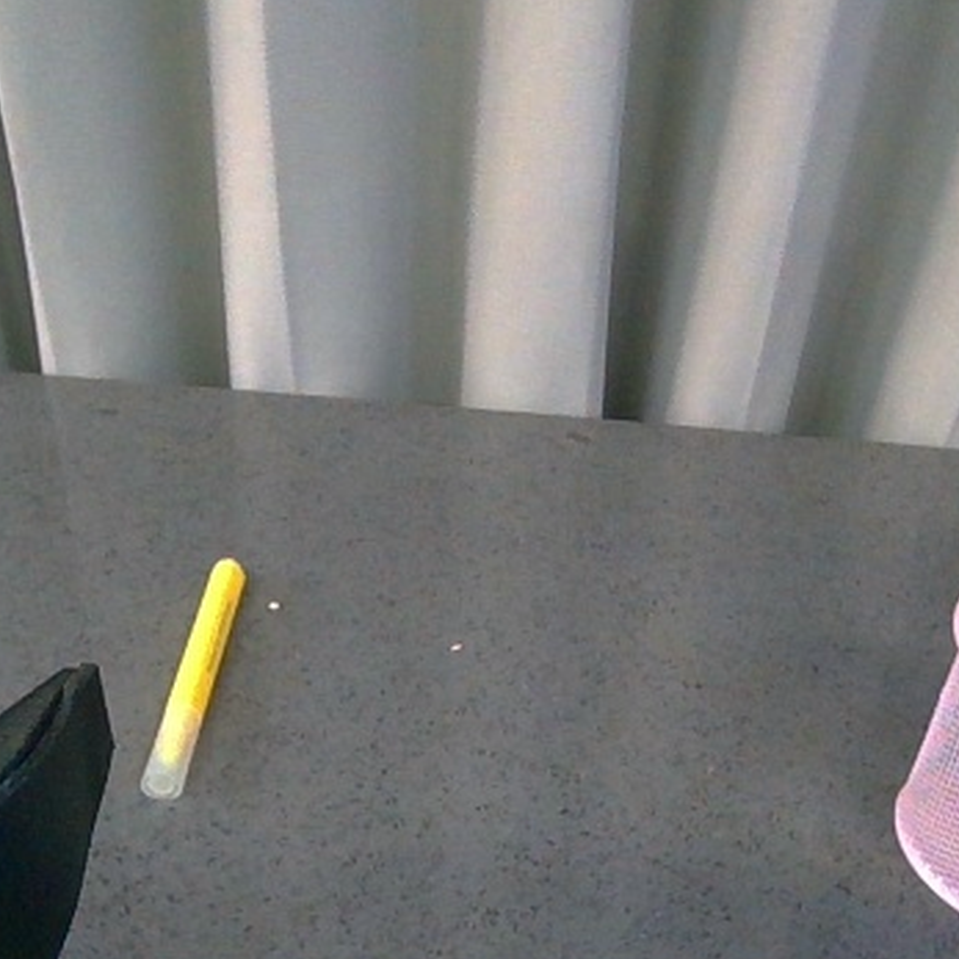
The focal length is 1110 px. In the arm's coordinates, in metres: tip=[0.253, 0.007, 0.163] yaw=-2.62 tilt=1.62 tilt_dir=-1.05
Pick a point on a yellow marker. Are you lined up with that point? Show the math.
Yellow marker: pixel (161, 780)
Going straight down, the gripper lands: below the image
Offset right in the image ≈ -0.106 m
Offset up in the image ≈ 0.231 m
Image right, in the arm's axes = (cos(yaw), sin(yaw)) = (cos(-2.62), sin(-2.62)) = (-0.867, -0.498)
Image up, in the arm's axes = (-sin(yaw), cos(yaw)) = (0.498, -0.867)
Move = offset right * image right + offset up * image up = -0.106 * (-0.867, -0.498) + 0.231 * (0.498, -0.867) = (0.207, -0.147) m
Goal = tip + move = (0.253, 0.007) + (0.207, -0.147) = (0.460, -0.140) m
Length of the move = sqrt(0.207^2 + (-0.147)^2) = 0.254 m
Lined up (within 0.02 m)? 0.254 >= 0.02, so no
